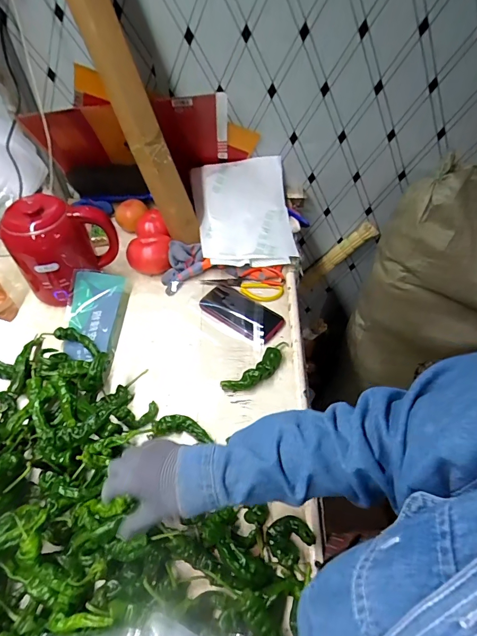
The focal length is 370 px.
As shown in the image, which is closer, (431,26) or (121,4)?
(431,26)

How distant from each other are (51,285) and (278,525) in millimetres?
624

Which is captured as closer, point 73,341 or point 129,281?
point 73,341

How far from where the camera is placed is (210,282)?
2.727 feet

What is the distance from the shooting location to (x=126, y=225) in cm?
95.1

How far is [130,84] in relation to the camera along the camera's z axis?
703mm

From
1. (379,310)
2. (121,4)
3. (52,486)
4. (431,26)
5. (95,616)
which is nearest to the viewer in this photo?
(95,616)

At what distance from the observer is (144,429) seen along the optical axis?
592 mm

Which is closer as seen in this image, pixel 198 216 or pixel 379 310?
pixel 198 216

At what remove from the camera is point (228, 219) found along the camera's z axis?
0.914m

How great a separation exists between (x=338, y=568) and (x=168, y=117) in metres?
0.865

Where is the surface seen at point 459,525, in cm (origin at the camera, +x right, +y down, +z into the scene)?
(11.3, 10.8, 19.0)

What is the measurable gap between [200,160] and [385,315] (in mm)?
627

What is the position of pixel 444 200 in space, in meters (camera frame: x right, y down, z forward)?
(0.412, -0.228, 0.799)

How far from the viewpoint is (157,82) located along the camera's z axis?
924 millimetres

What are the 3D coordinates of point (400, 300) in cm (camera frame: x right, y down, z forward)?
(40.7, -3.6, 97.9)

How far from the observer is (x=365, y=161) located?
952 mm

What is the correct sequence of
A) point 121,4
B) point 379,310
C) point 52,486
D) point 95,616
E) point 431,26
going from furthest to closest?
1. point 379,310
2. point 121,4
3. point 431,26
4. point 52,486
5. point 95,616

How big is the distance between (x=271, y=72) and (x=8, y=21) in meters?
0.562

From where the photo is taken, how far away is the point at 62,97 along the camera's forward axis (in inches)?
35.70

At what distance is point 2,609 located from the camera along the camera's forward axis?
38.4 centimetres

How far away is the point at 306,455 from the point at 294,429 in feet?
0.105

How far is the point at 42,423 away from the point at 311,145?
0.822 m
